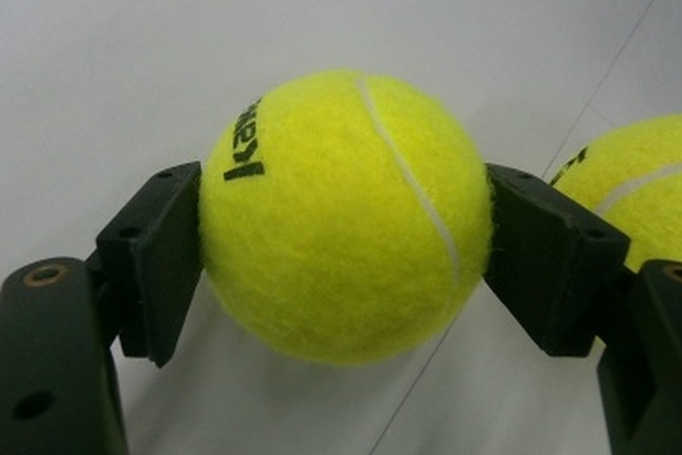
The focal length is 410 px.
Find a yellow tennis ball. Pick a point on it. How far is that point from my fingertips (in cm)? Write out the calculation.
Where the fingertips would meet: pixel (330, 209), depth ≈ 10.8 cm
Yellow tennis ball: pixel (347, 198), depth ≈ 7.5 cm
Forward = object depth - fingertip depth = 7.5 - 10.8 = -3.3 cm
Right of the fingertips ≈ 0.2 cm
Down from the fingertips ≈ -0.1 cm
Total distance = √(forward² + right² + down²) = √((-3.3)² + 0.2² + (-0.1)²) = 3.3 cm
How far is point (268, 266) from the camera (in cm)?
8.1
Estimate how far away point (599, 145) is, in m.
0.108
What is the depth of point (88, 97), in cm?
13.0
